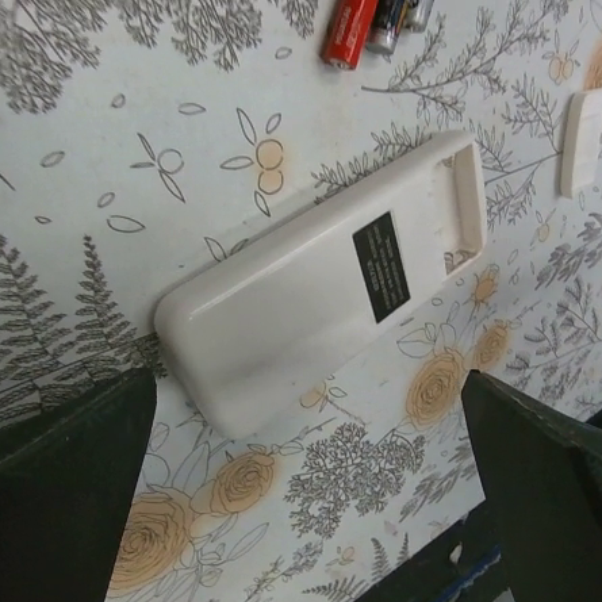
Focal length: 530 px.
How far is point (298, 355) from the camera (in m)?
0.171
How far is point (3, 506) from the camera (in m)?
0.078
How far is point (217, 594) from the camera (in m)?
0.212
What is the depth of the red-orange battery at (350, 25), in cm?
14.7
